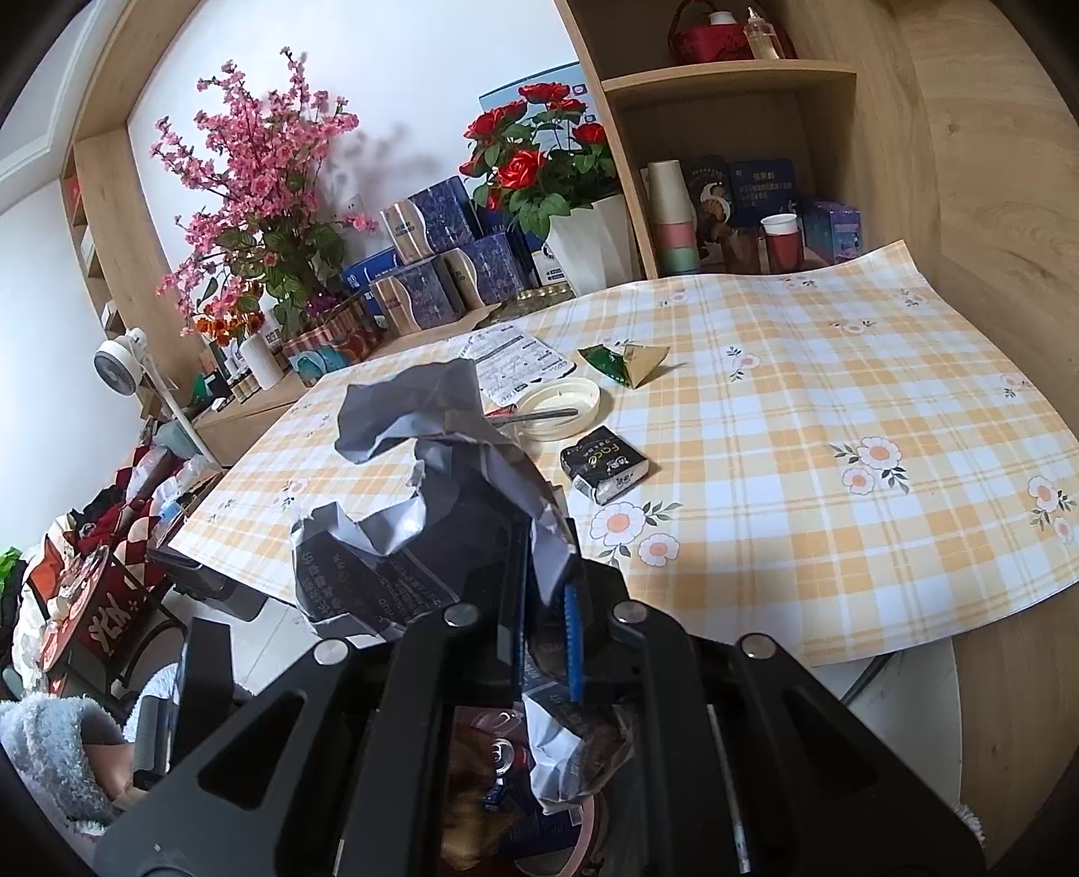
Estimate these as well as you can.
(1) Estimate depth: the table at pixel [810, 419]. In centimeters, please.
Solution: Approximately 29.4 centimeters
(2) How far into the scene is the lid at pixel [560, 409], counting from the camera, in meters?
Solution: Approximately 0.428 meters
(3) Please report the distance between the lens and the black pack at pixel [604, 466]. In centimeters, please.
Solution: Approximately 30.8 centimeters
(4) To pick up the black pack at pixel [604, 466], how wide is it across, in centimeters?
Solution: Approximately 5.4 centimeters
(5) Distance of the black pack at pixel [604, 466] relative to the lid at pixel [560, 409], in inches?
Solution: Approximately 5.2 inches
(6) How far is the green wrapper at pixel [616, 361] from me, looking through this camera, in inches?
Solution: Approximately 16.5 inches
